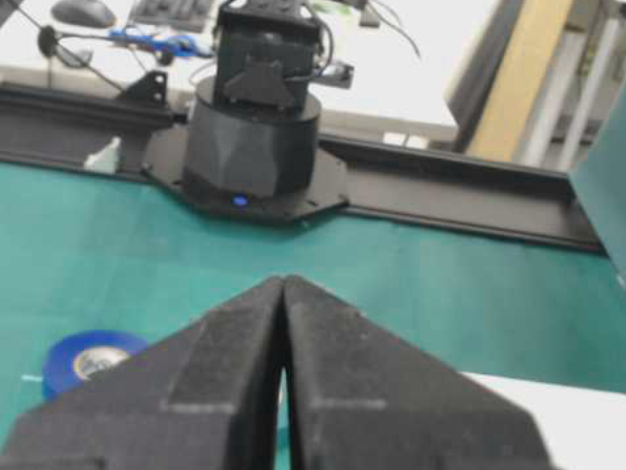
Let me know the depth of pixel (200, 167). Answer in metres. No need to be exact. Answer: 0.80
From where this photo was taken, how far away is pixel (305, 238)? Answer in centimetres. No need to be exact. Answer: 78
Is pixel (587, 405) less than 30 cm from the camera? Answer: No
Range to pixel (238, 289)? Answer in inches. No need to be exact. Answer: 27
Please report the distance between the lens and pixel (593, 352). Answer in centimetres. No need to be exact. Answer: 71
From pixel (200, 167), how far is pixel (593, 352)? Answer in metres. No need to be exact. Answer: 0.38
